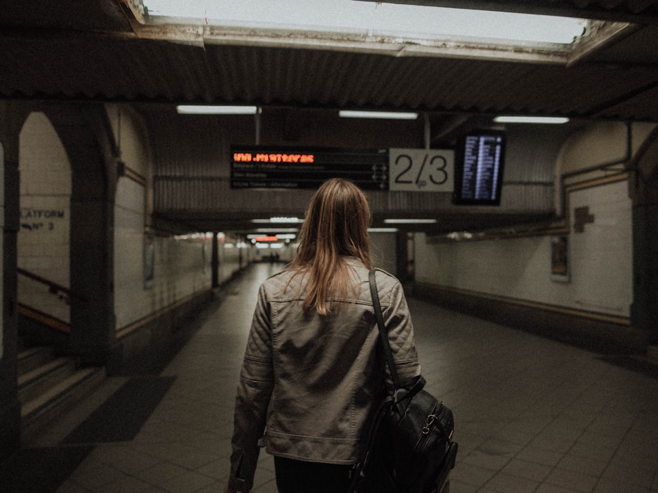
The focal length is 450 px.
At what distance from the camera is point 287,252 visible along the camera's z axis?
58.0 m

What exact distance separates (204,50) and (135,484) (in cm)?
321

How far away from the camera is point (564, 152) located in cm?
957

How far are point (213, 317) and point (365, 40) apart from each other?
11257 millimetres

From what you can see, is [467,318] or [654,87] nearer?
[654,87]

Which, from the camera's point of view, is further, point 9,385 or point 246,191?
point 246,191

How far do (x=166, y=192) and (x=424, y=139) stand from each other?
5.10 meters

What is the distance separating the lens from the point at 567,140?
374 inches

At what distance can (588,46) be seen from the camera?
2.72 m

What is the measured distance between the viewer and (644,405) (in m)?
5.24

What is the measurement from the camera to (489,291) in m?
13.0

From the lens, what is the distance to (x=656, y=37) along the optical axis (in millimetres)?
2537

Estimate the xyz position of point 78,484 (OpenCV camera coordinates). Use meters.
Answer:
(-1.92, 1.83, 3.48)

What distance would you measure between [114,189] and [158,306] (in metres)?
3.42

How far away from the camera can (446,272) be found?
16.5m

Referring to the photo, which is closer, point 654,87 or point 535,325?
point 654,87

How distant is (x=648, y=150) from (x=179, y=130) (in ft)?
26.8

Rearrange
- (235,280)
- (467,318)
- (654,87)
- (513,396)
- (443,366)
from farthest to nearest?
(235,280)
(467,318)
(443,366)
(513,396)
(654,87)

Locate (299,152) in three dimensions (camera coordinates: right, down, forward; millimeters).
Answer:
(-411, -1311, 6294)

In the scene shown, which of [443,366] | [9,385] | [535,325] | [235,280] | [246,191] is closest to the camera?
[9,385]

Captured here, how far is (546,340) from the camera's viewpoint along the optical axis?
30.1 ft

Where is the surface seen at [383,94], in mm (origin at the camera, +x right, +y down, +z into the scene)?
(429, -1196, 3521)

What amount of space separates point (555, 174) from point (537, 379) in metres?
5.17
